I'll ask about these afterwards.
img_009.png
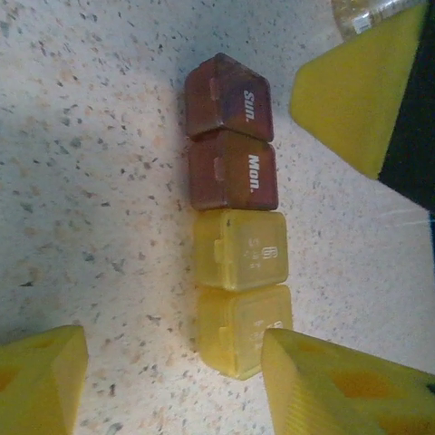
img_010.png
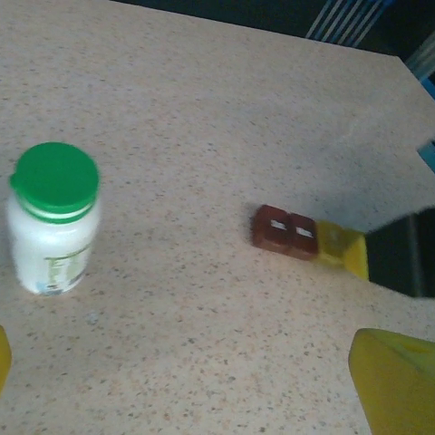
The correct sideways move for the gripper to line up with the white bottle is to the left.
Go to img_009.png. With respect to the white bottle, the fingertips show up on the left side of the frame.
